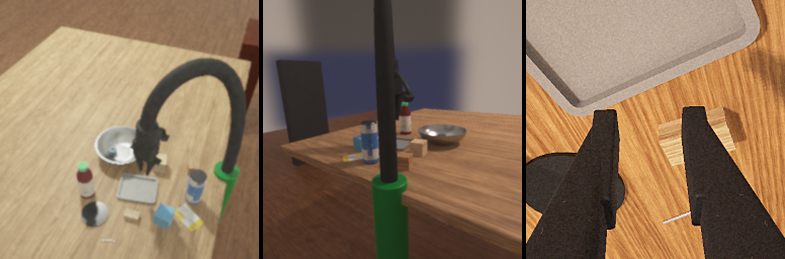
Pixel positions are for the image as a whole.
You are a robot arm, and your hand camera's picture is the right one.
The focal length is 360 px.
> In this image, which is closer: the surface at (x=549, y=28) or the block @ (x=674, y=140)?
The surface at (x=549, y=28) sits closer.
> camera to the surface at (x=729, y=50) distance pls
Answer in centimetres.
20.6 cm.
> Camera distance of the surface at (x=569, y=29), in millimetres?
Looks like 204 mm.
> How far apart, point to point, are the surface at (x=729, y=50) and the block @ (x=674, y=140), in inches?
It's about 2.9 in.
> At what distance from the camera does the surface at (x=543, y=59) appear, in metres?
Roughly 0.218 m from the viewpoint.
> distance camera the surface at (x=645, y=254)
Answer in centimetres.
Approximately 39.1 cm.
